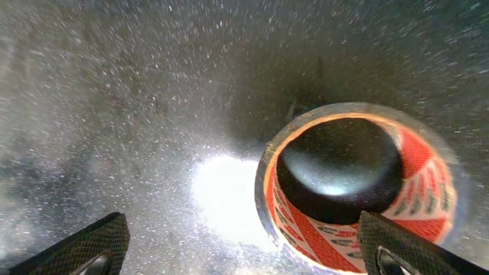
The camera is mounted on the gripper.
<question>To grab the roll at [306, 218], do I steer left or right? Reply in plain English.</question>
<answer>Pretty sure it's right.</answer>
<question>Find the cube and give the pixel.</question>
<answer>I don't see any cube in this image.</answer>
